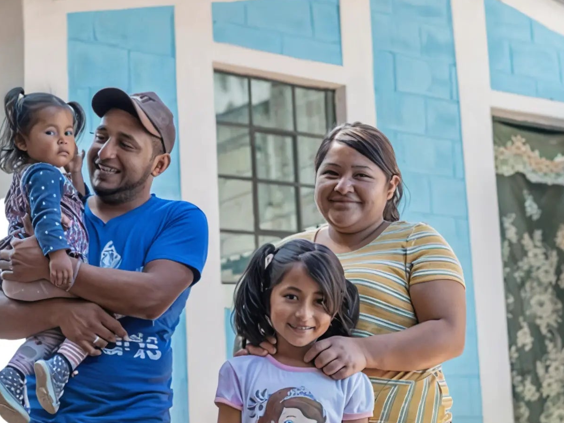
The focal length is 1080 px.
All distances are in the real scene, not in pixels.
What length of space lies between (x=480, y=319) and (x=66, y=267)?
513cm

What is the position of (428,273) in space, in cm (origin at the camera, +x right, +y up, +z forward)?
(35, -15, 254)

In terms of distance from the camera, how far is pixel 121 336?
2573 millimetres

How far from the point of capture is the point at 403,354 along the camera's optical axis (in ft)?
8.03

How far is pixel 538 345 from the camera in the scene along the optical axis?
7739 millimetres

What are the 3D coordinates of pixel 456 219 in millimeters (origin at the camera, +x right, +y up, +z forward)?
(1170, -55, 7240)

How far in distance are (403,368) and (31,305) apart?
35.7 inches

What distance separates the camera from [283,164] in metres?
6.62

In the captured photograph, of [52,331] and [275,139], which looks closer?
[52,331]

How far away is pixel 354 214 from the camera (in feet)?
8.69

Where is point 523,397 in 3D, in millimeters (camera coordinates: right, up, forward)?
(1696, -1301, 7587)

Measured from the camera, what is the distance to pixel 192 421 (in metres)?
5.80

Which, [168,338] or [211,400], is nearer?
[168,338]

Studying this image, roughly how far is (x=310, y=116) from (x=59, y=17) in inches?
70.7

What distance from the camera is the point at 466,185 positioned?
289 inches

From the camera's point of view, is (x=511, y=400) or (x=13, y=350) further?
(x=511, y=400)

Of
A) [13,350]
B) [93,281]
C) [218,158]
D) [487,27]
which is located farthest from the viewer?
[487,27]

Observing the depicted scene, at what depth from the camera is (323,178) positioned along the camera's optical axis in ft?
8.84

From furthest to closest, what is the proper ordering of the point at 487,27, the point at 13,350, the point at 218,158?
the point at 487,27 > the point at 218,158 > the point at 13,350

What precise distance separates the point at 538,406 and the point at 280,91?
298 cm

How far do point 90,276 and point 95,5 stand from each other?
11.6 feet

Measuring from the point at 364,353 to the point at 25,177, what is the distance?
1005 millimetres

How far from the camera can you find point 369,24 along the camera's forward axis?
6.97 meters
